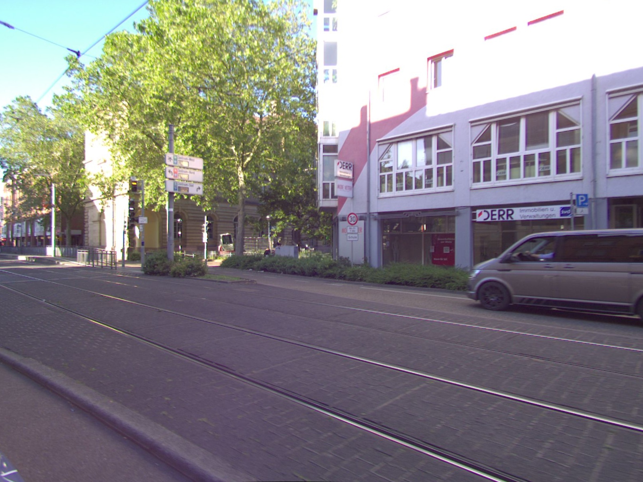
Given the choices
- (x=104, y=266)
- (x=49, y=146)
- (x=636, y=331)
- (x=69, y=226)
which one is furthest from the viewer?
(x=69, y=226)

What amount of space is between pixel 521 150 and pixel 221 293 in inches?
603

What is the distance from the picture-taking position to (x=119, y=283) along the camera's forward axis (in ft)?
42.6

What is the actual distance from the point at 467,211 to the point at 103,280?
46.7ft

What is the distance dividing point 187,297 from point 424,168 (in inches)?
474

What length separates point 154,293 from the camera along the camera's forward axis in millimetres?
10646

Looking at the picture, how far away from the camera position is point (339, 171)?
1942 cm

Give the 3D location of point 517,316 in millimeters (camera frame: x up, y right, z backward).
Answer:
(-1530, 4069, -8679)

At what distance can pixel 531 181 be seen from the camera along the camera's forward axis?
15.0 meters

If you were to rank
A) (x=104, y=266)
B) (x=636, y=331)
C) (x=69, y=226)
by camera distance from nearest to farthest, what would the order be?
(x=636, y=331), (x=104, y=266), (x=69, y=226)

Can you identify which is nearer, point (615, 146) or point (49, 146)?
point (615, 146)

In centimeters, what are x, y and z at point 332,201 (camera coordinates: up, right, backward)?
(204, 57, -2127)

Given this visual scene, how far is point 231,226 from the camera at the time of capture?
156 ft

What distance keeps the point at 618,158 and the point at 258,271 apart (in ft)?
54.4

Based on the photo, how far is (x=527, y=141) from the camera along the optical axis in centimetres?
1880

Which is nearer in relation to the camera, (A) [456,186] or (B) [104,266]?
(A) [456,186]

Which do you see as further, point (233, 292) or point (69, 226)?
point (69, 226)

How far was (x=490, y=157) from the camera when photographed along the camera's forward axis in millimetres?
16014

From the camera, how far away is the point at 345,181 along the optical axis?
19704mm

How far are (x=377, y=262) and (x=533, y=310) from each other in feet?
34.0

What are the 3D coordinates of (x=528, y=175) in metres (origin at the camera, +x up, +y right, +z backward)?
(2.33, 7.56, -15.28)

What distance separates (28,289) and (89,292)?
2110 mm

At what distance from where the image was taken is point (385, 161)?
65.0 feet
